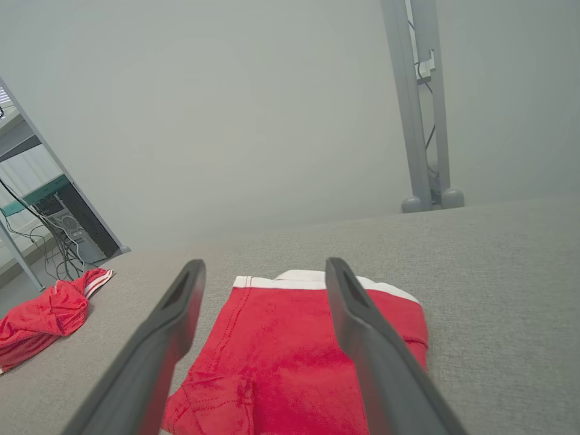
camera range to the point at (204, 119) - 0.680 metres.
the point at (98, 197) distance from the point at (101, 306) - 0.634 metres.
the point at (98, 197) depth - 0.918 metres.
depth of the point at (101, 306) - 0.418 metres.
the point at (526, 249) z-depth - 0.267 metres.
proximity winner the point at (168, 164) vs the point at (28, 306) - The point at (28, 306).
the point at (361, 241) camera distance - 0.355 metres.
